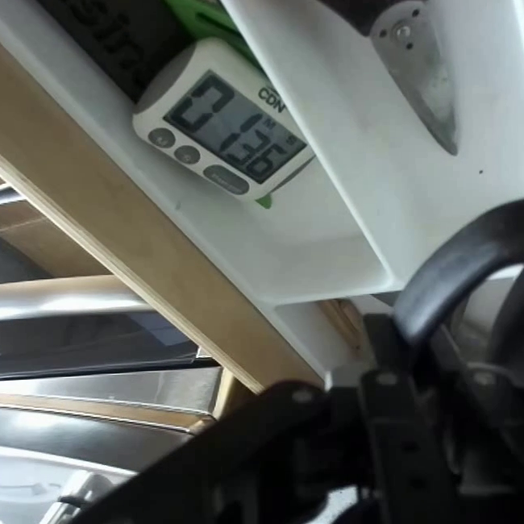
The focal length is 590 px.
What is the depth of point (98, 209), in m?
0.281
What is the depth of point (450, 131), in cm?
26.7
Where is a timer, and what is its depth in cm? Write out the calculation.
Pixel: (211, 112)
Endpoints: (160, 71), (290, 177)
Apparent span = √((290 − 160)² + (177 − 71)²) = 168 px
Real span ≈ 8.5 cm
Depth = focal length × real span / apparent span = 590 × 8.5 / 168 = 29.9 cm
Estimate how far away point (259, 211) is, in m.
0.346
